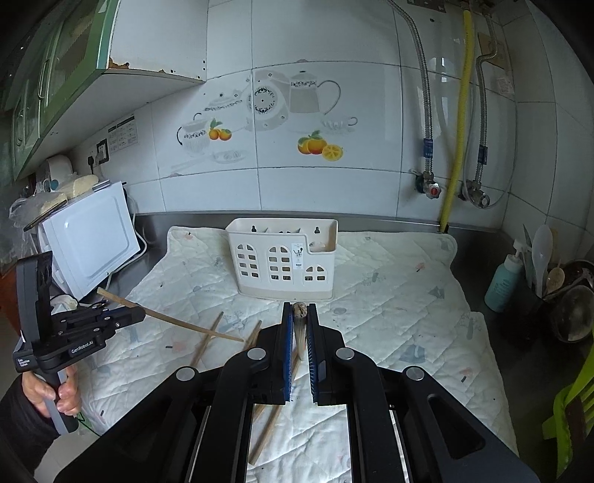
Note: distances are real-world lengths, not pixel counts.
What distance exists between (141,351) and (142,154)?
0.574 metres

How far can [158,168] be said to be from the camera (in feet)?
1.837

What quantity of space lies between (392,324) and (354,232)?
0.229 metres

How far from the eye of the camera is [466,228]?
0.444 m

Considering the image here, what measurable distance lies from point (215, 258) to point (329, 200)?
0.329m

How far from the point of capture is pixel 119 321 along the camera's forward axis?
18.3 cm

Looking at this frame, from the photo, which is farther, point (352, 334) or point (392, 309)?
point (392, 309)

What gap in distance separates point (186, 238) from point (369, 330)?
535mm

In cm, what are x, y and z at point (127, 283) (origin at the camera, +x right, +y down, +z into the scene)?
(-47.1, 8.5, 50.7)

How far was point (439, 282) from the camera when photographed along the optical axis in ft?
1.467

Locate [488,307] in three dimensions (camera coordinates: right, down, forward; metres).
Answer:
(0.428, 0.122, 0.365)

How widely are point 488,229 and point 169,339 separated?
76.2 cm

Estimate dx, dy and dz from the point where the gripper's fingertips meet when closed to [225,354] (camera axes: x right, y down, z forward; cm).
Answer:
(-11.2, 12.3, 19.4)

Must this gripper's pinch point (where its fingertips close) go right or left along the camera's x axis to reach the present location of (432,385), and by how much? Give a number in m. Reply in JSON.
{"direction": "right", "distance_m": 0.045}

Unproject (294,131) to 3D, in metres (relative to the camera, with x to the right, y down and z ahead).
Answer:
(-0.004, -0.267, 0.454)

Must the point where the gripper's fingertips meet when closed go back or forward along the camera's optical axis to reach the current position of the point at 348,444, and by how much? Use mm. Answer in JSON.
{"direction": "forward", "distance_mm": 65}

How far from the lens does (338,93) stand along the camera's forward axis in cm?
39.2

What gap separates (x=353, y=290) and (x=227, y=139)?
45.4 cm

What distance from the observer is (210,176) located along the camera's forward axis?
54.7cm

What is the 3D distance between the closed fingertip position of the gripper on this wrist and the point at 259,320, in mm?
280

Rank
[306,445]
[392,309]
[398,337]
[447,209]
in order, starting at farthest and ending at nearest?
[447,209] → [392,309] → [398,337] → [306,445]

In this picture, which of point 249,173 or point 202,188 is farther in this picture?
point 202,188

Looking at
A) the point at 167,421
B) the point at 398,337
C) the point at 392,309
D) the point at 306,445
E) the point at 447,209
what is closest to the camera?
the point at 167,421

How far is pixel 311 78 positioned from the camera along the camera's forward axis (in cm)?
38.5

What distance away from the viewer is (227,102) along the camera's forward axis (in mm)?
441

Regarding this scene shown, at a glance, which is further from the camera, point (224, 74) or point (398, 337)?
point (224, 74)

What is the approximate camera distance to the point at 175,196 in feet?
1.963
